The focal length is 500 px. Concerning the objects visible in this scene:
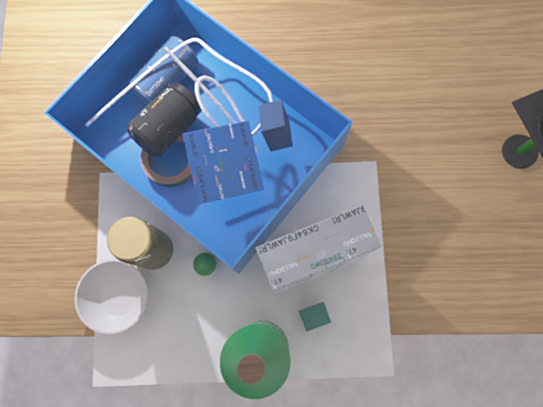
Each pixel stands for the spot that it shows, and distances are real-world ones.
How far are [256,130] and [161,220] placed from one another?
0.238 meters

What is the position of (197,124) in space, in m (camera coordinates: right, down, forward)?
(-0.137, -0.146, 0.929)

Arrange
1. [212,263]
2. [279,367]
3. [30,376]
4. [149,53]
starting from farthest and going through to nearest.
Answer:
[30,376], [149,53], [212,263], [279,367]

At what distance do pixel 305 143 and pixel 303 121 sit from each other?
4.3 cm

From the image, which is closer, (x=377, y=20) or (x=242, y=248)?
(x=242, y=248)

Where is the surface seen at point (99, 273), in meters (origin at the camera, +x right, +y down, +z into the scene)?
(-0.293, 0.119, 0.860)

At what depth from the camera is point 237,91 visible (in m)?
0.940

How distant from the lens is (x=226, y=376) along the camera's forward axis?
1.994 feet

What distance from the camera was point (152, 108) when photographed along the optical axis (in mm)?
834

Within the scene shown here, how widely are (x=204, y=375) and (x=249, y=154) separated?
1.235 feet

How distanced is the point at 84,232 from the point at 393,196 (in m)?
0.554

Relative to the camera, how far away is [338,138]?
2.607ft

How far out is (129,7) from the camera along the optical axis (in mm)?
985

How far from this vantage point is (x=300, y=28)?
96.7 centimetres

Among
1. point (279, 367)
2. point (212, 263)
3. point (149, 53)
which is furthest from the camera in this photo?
point (149, 53)

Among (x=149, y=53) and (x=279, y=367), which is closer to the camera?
(x=279, y=367)

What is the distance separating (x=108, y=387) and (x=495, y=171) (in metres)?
1.192

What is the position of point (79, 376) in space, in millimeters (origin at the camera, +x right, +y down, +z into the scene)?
(-559, 505, 1466)

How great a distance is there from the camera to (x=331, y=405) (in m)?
1.433

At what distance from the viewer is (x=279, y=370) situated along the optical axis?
59.6cm

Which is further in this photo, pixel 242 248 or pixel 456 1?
pixel 456 1

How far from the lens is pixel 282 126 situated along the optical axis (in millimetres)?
780

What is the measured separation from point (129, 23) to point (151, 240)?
37.5cm
